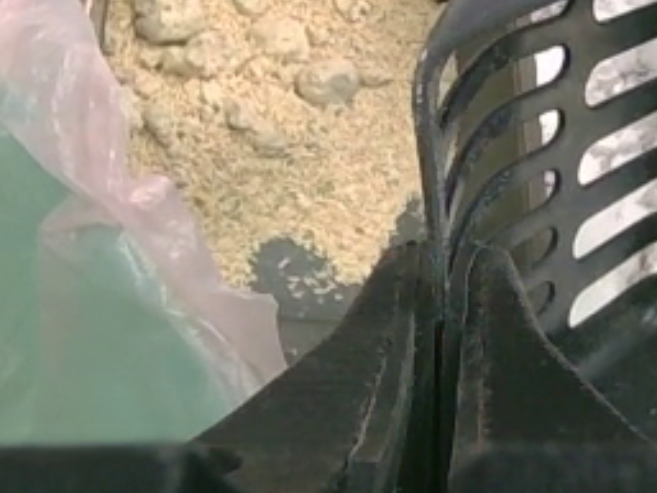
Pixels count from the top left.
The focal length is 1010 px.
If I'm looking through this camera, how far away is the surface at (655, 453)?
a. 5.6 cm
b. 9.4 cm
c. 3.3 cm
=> c. 3.3 cm
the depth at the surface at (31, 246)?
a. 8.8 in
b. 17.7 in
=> a. 8.8 in
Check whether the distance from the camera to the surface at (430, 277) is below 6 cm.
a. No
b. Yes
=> a. No
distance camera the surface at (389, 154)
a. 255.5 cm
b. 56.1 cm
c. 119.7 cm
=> b. 56.1 cm
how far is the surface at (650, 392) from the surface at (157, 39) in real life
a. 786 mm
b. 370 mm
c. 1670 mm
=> b. 370 mm
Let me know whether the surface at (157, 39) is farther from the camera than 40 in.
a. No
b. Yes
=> a. No
